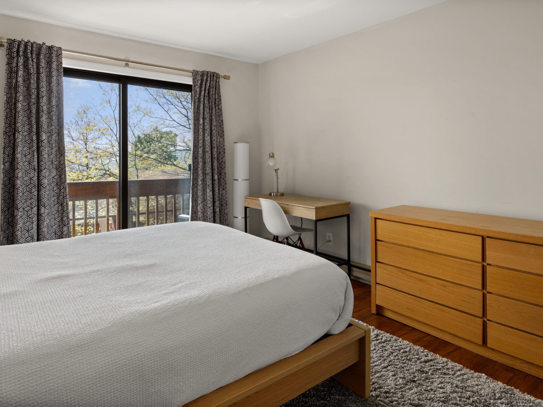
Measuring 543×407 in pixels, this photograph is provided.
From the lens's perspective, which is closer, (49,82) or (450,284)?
(450,284)

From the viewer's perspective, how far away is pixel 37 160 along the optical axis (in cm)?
294

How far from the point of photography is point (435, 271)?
239 centimetres

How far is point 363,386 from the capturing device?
178 cm

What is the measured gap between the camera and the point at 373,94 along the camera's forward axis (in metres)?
3.34

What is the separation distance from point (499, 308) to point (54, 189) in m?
3.43

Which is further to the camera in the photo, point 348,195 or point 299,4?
point 348,195

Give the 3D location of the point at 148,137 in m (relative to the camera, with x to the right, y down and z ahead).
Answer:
(-1.33, -0.71, 3.79)

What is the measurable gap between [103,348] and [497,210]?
2.66m

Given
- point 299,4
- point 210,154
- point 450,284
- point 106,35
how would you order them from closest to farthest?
point 450,284, point 299,4, point 106,35, point 210,154

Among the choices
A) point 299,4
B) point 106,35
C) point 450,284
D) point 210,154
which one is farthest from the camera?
point 210,154

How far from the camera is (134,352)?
109 cm

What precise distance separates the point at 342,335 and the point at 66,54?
3252 millimetres

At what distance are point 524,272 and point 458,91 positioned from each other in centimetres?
144

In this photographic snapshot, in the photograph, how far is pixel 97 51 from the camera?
3309 mm

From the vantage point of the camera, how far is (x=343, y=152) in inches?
144

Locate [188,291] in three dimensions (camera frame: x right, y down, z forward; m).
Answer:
(-0.33, 0.34, 1.38)

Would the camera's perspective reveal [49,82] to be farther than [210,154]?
No

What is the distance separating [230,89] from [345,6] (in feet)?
5.90

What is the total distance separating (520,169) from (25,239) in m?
3.79

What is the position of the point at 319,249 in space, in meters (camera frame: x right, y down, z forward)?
(0.51, 0.51, 3.98)

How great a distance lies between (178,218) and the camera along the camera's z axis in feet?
13.3

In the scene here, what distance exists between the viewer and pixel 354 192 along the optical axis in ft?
11.7
